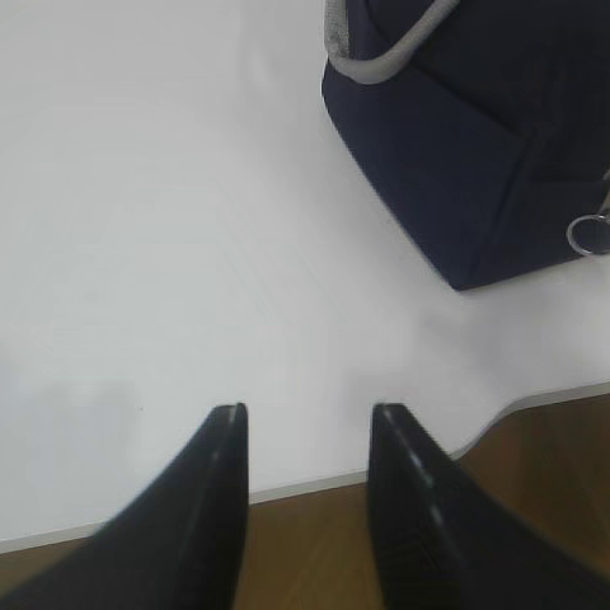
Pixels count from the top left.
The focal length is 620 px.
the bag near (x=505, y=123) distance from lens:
326 mm.
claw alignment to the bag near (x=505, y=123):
Right: 103 mm, up: 37 mm.
